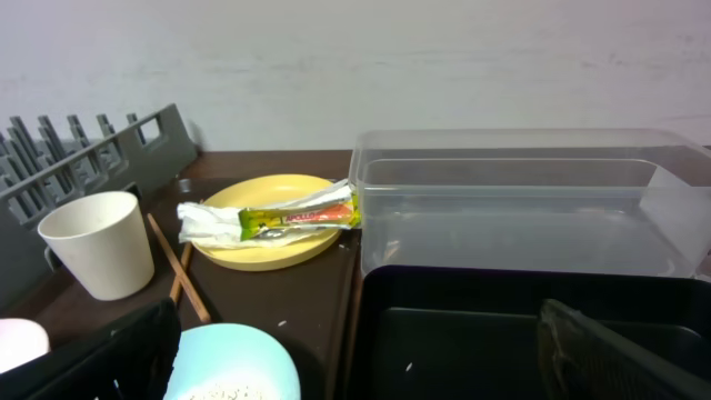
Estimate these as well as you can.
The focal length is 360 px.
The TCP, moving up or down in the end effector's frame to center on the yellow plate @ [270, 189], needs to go 5 in down.
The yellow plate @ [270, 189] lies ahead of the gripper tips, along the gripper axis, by 15 in.
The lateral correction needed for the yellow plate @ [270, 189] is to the left.
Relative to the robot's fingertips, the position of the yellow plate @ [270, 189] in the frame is higher.
